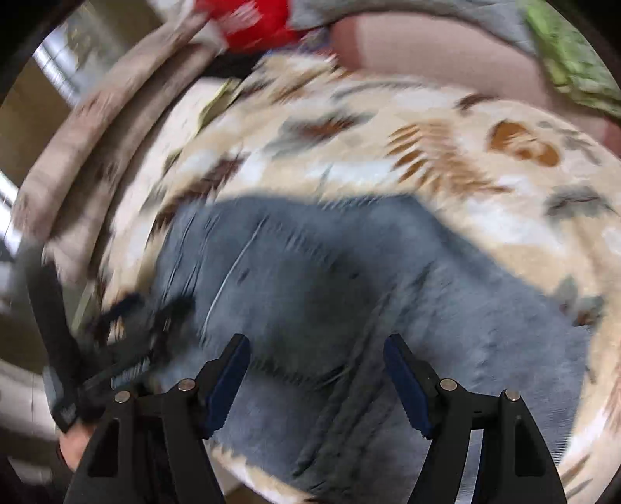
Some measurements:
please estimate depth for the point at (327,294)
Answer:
17.9 cm
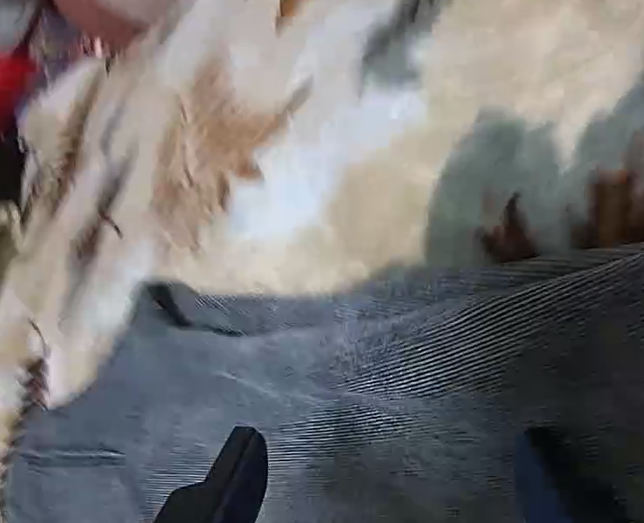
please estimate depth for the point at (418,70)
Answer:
18.5 cm
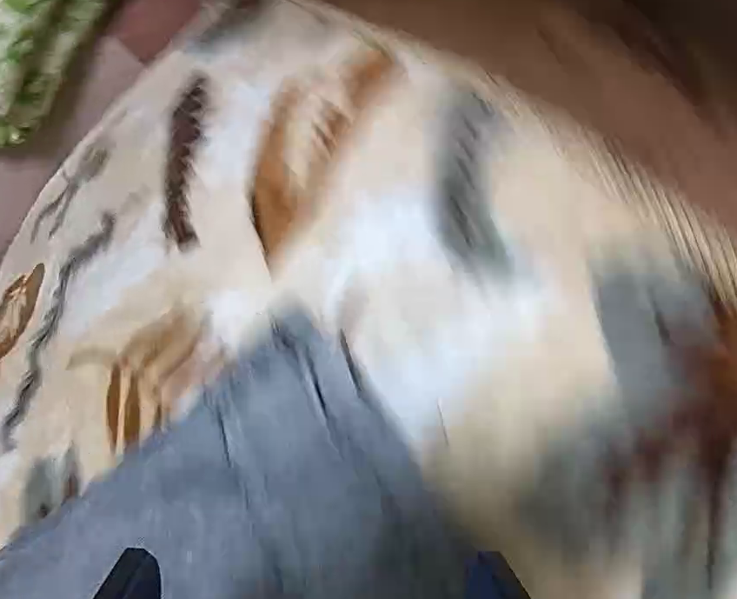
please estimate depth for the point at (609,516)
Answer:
16.4 cm
